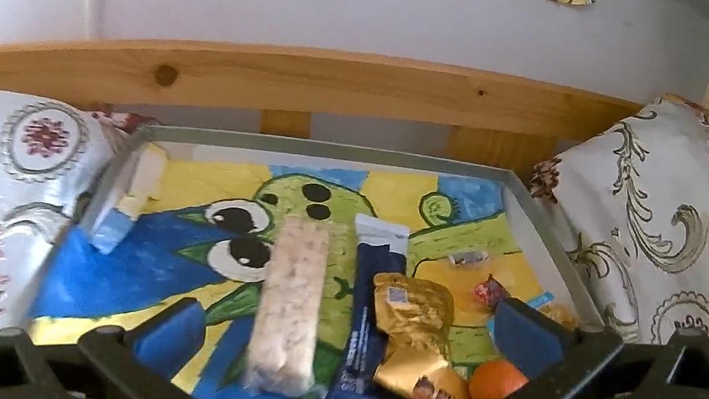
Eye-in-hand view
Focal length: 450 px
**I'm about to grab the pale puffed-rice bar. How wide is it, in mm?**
33

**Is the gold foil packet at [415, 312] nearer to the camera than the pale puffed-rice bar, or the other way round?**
pale puffed-rice bar

